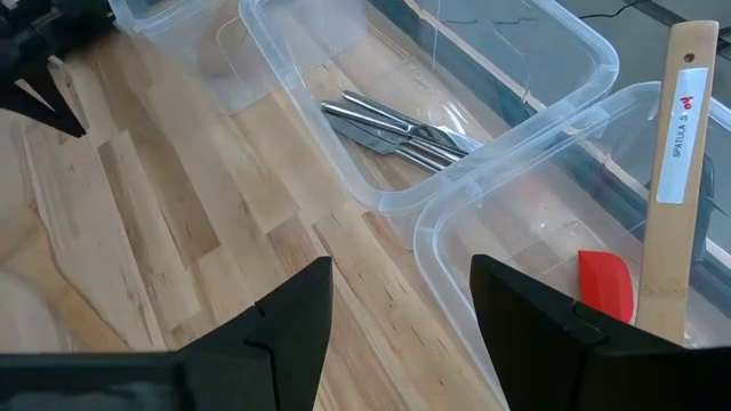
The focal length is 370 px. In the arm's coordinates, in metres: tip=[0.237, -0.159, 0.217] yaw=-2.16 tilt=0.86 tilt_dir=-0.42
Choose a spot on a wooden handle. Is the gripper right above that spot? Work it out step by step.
Wooden handle: pixel (680, 137)
Spot straight below the gripper: (435, 354)
Error right in the picture: about 0.145 m
Error up in the picture: about 0.093 m
Picture right, in the arm's axes = (cos(yaw), sin(yaw)) = (cos(-2.16), sin(-2.16)) = (-0.556, -0.831)
Picture up, in the arm's axes = (-sin(yaw), cos(yaw)) = (0.831, -0.556)
Move = error right * picture right + error up * picture up = 0.145 * (-0.556, -0.831) + 0.093 * (0.831, -0.556) = (-0.003, -0.172) m
New position = tip + move = (0.237, -0.159) + (-0.003, -0.172) = (0.234, -0.331) m
Distance to move = sqrt((-0.003)^2 + (-0.172)^2) = 0.172 m
Lined up (within 0.02 m)? 0.172 >= 0.02, so no
